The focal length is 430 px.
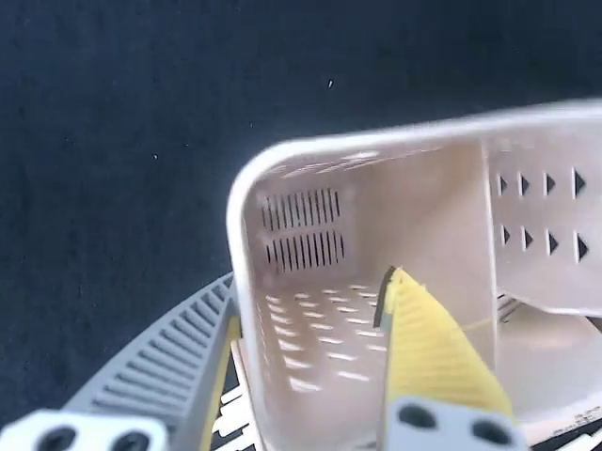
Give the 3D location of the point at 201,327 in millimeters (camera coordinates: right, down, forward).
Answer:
(-22, 26, 105)

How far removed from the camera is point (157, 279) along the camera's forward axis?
0.835ft

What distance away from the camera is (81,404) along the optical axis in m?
0.080

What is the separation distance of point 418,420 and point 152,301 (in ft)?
0.678

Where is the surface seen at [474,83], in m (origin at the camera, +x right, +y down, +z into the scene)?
(0.113, -0.084, 0.263)

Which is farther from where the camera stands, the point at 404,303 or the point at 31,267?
the point at 31,267

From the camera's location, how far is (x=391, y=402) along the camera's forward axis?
0.080 metres

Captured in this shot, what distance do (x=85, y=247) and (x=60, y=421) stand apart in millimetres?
196

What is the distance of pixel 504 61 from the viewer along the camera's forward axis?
0.263 m

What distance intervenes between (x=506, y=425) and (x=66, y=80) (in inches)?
10.32

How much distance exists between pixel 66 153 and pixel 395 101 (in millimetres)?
195

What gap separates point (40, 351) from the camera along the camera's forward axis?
0.825ft

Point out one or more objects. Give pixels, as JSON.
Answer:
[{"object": "basket", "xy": [310, 235]}]

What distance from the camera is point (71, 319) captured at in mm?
252

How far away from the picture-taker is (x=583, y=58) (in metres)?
0.268

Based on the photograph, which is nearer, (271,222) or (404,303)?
(404,303)

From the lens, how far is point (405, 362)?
0.093m
